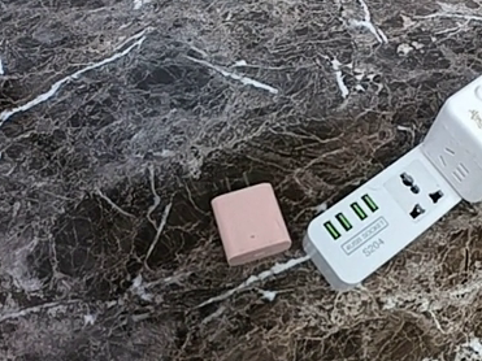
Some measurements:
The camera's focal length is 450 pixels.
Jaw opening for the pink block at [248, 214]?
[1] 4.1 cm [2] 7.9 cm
1
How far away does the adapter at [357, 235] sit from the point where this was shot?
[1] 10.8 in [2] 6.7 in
1
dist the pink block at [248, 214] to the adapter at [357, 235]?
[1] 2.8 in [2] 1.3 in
1
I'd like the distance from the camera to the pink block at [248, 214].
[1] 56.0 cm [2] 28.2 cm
2
